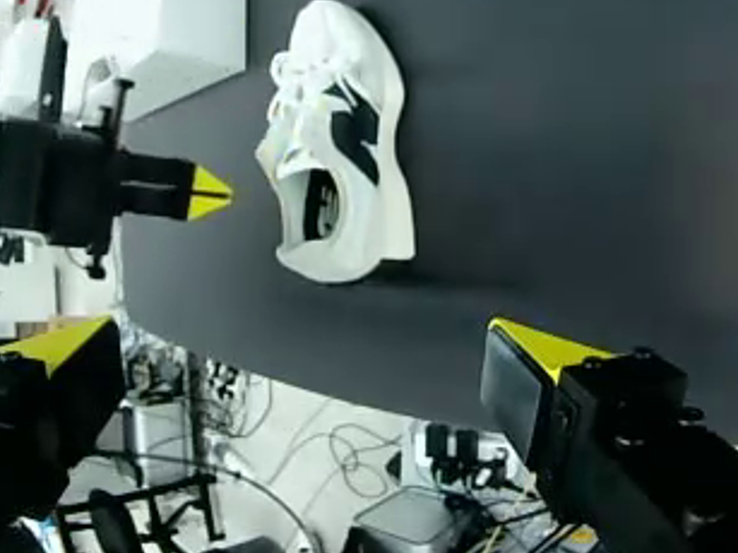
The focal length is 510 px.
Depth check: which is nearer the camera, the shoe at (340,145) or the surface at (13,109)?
the shoe at (340,145)
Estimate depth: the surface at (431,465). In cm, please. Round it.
121 cm
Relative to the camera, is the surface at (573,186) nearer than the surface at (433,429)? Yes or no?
yes
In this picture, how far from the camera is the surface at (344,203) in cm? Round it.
43 cm
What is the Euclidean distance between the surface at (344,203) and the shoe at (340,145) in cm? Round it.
5 cm
